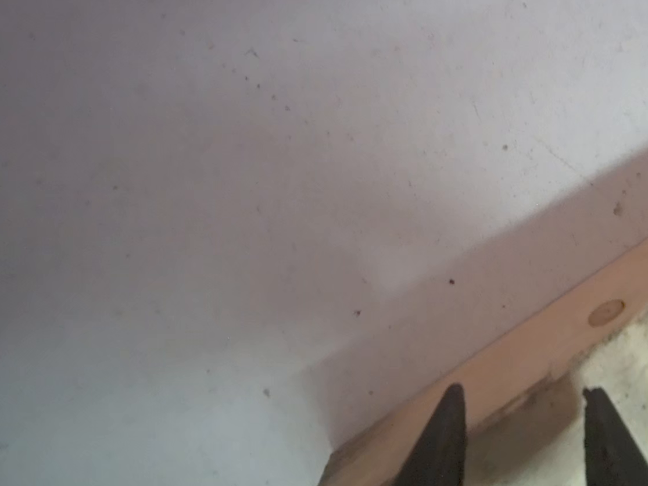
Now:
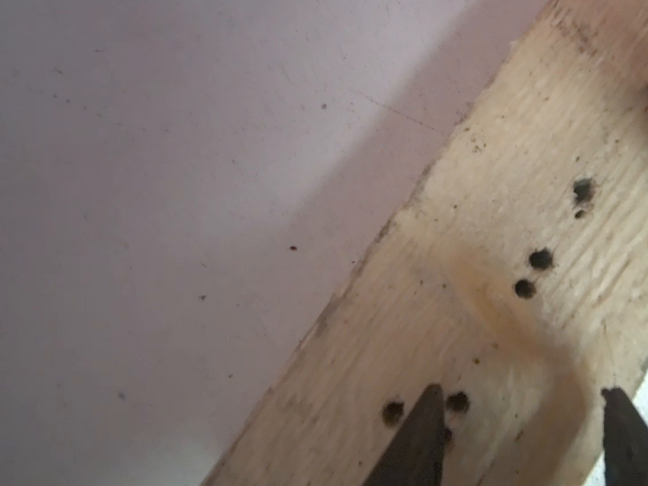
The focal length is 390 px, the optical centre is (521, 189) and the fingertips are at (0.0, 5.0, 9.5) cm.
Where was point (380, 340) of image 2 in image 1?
[573, 432]
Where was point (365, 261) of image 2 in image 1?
[587, 356]
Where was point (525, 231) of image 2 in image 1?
out of view
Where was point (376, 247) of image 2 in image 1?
[601, 347]
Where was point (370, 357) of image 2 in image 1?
[560, 444]
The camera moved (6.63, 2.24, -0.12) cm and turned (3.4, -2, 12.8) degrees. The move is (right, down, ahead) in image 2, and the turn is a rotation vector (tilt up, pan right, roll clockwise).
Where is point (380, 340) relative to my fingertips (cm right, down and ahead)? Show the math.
Match in image 1: (573, 432)
Lens distortion: small
Corrected for the turn = (573, 432) rotated by (-3.4, 2, -12.8) degrees = (647, 447)
Disparity in x = 647 - 380 = 267 px
Pixels from centre = 647 - 521 = 126 px
Depth = (focal length · move right - pixels from centre · move ahead) / disparity = (390 · 6.63 - 126 · (-0.12)) / 267 = (2585.7 - (-15.12)) / 267 = 2600.82 / 267 = 9.7 cm
Right of the camera ≈ -3.5 cm
Down from the camera ≈ 3.6 cm
From the fingertips = (right, down, depth) - fingertips = (-3.5, 3.6, 9.7) - (0.0, 5.0, 9.5) = (-3.5, -1.4, 0.2) cm
Between the fingers? maybe
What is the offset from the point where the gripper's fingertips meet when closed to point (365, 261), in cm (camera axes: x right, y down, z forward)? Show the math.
Match in image 1: (587, 356)
Lens distortion: small
Corrected for the turn = (587, 356) rotated by (-3.4, 2, -12.8) degrees = (642, 364)
Disparity in x = 642 - 365 = 277 px
Pixels from centre = 642 - 521 = 121 px
Depth = (focal length · move right - pixels from centre · move ahead) / disparity = (390 · 6.63 - 121 · (-0.12)) / 277 = (2585.7 - (-14.52)) / 277 = 2600.22 / 277 = 9.4 cm
Right of the camera = (x - centre x) · depth / focal length = (365 - 521) · 9.4 / 390 = -3.8 cm
Down from the camera = (y - centre y) · depth / focal length = (261 - 189) · 9.4 / 390 = 1.7 cm
From the fingertips = (right, down, depth) - fingertips = (-3.8, 1.7, 9.4) - (0.0, 5.0, 9.5) = (-3.8, -3.3, -0.1) cm
Between the fingers? no
